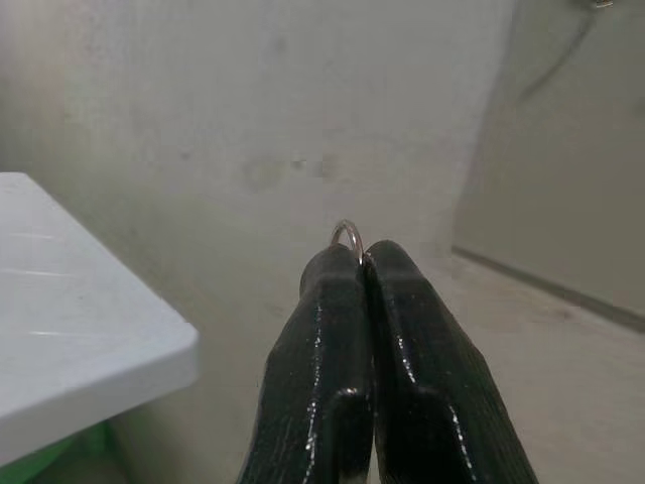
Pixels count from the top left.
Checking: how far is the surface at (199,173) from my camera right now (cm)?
56 centimetres.
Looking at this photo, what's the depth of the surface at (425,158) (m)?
0.32 metres.
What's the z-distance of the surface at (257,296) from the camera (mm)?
511 millimetres.
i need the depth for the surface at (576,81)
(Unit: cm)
24 centimetres.
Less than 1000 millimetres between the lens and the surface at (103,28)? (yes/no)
Yes.
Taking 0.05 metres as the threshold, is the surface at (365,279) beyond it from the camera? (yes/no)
Yes.
